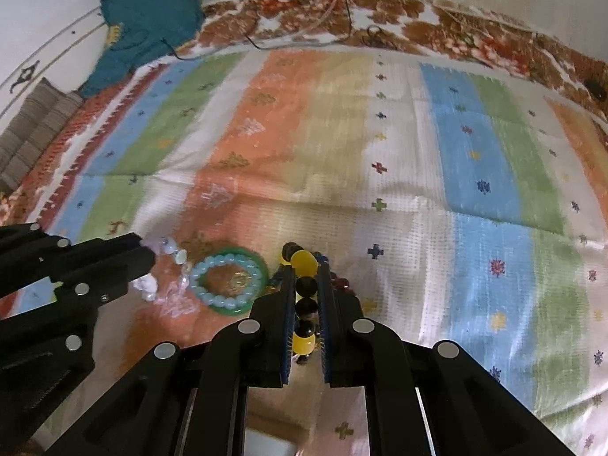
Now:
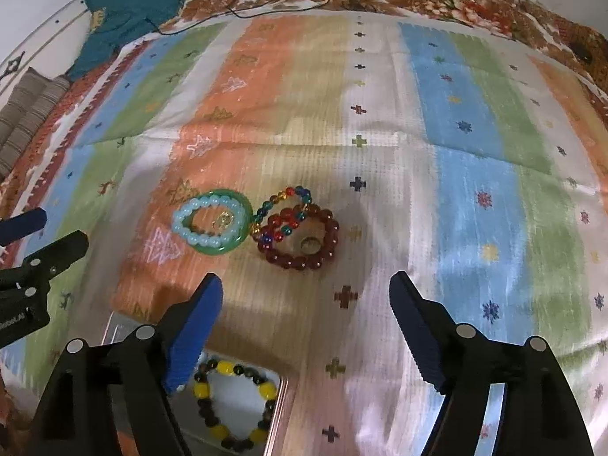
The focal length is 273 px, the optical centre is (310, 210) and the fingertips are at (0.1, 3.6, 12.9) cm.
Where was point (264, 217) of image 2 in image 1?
[280, 282]
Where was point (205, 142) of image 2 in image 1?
[221, 192]
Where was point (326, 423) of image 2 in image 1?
out of view
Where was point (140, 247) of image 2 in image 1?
[153, 299]
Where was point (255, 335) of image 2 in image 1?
[268, 396]
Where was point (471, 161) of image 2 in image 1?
[488, 228]
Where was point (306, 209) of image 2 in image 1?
[323, 277]
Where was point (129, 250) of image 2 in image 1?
[141, 301]
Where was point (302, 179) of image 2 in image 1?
[320, 243]
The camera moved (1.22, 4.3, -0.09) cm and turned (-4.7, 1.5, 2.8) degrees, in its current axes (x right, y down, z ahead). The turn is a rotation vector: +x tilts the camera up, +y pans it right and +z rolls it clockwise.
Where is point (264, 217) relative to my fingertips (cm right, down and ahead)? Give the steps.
Match in image 1: (280, 282)
Lens distortion: small
Corrected for the turn = (280, 282) rotated by (4.7, -1.5, -2.8) degrees = (276, 260)
Disparity in y = 260 - 217 = 43 px
Pixels from centre = 260 - 210 = 50 px
Depth = (focal length × move down - pixels from centre × move ahead) / disparity = (273 × 4.3 - 50 × (-0.09)) / 43 = (1173.9 - (-4.5)) / 43 = 1178.4 / 43 = 27.4 cm
Right of the camera = (x - centre x) × depth / focal length = (264 - 310) × 27.4 / 273 = -4.6 cm
Down from the camera = (y - centre y) × depth / focal length = (217 - 210) × 27.4 / 273 = 0.7 cm
From the fingertips = (right, down, depth) - fingertips = (-4.6, 0.7, 27.4) - (0.1, 3.6, 12.9) = (-4.7, -2.9, 14.5) cm
Between the fingers? no
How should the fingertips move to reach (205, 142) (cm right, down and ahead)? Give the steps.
Match in image 1: (221, 192)
Lens distortion: too large to triangulate
Depth ≈ 31.6 cm
Right of the camera ≈ -13.1 cm
Down from the camera ≈ -8.5 cm
From the fingertips = (right, down, depth) - fingertips = (-13.1, -8.5, 31.6) - (0.1, 3.6, 12.9) = (-13.2, -12.1, 18.7) cm
Between the fingers? no
